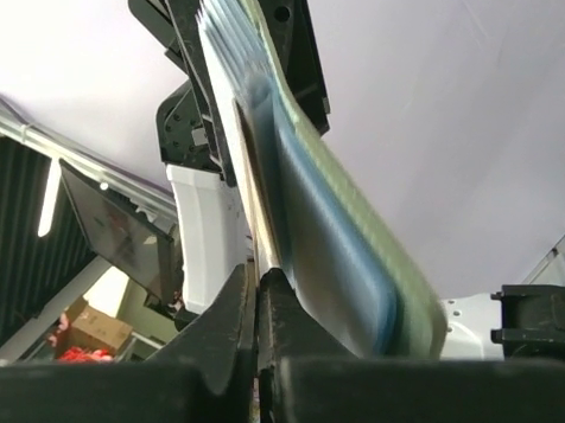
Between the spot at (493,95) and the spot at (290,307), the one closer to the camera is the spot at (290,307).
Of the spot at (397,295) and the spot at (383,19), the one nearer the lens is the spot at (397,295).
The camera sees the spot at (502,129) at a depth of 68 cm.
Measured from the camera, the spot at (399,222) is 78 cm away.
